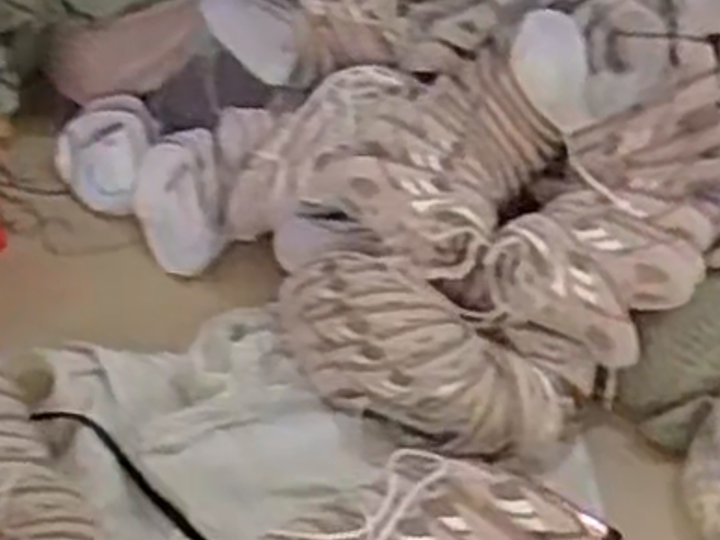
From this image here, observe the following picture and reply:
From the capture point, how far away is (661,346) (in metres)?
1.672

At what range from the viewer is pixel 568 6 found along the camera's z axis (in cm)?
189.8

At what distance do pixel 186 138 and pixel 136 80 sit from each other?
0.337m

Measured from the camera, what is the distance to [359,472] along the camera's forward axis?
1546mm

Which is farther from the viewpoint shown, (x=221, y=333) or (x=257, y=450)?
(x=221, y=333)

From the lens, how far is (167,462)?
4.918 feet

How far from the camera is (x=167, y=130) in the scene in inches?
81.88

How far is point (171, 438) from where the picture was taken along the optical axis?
5.033 ft

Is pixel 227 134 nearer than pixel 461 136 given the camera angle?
No

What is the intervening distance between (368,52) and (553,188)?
46.1 cm

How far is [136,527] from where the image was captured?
1.383 meters

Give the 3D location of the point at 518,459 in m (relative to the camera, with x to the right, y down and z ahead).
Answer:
(0.209, 0.249, 1.617)

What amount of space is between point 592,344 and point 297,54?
0.747 m

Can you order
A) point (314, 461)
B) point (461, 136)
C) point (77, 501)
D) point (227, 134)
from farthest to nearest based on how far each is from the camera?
point (227, 134)
point (461, 136)
point (314, 461)
point (77, 501)

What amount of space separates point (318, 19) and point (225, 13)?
0.592 ft

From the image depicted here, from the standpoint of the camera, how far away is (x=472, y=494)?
1339 mm

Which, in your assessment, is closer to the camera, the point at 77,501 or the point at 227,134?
the point at 77,501

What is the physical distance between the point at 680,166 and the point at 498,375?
396mm

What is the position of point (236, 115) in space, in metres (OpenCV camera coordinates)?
(-0.205, -0.256, 1.989)

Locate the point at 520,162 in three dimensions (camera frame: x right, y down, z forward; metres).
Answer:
(0.232, -0.156, 1.754)

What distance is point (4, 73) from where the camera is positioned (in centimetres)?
187.1

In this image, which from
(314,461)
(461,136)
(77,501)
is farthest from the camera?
(461,136)

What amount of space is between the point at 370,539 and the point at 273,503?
23.3 centimetres
